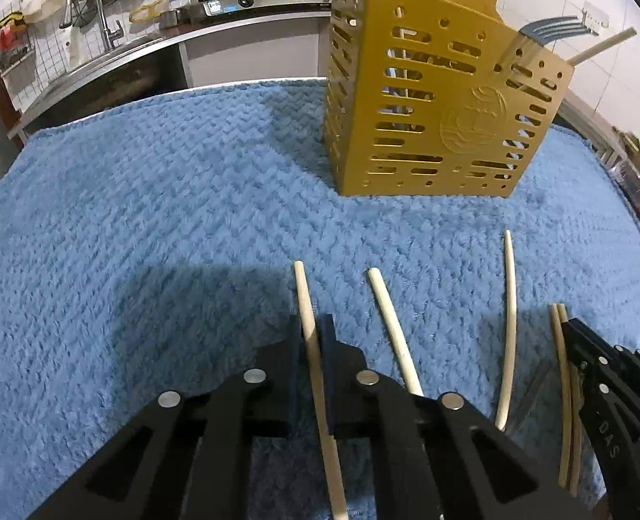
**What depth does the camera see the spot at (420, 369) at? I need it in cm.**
approx. 11.8 centimetres

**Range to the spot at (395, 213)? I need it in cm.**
approx. 16.7 centimetres

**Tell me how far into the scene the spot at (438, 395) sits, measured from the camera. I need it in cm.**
approx. 11.1 centimetres

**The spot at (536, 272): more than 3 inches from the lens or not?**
yes

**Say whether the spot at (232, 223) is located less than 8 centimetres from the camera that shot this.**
no

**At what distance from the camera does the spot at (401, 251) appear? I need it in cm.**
approx. 15.3 centimetres

